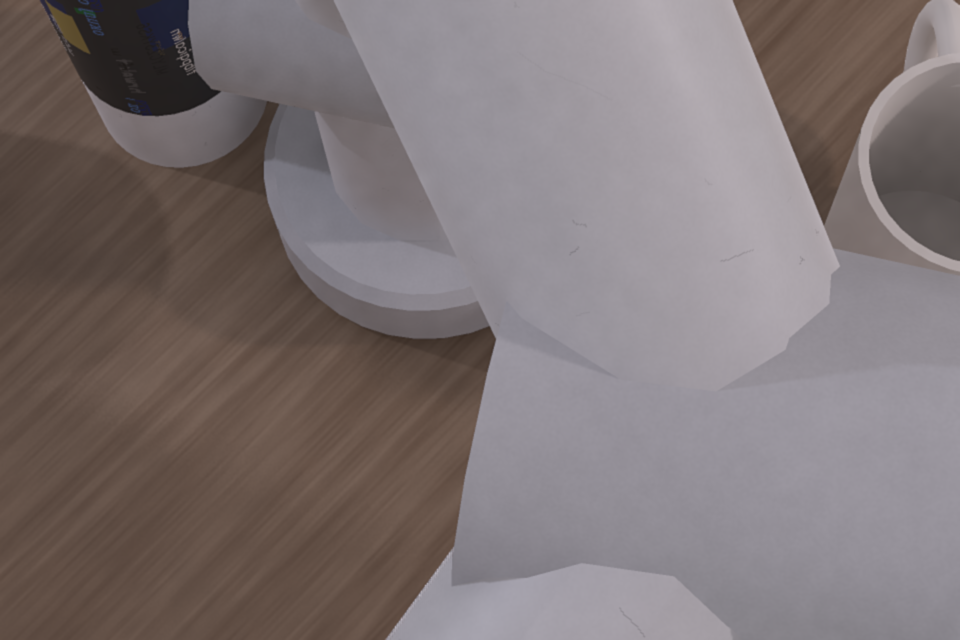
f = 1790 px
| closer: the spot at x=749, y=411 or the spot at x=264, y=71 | spot at x=749, y=411 |
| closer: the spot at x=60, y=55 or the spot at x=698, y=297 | spot at x=698, y=297 |
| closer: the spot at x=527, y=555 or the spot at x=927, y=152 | spot at x=527, y=555 |
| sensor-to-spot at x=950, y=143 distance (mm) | 566 |
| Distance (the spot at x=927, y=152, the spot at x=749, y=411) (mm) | 306 |
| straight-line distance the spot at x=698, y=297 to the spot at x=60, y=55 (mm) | 401 |
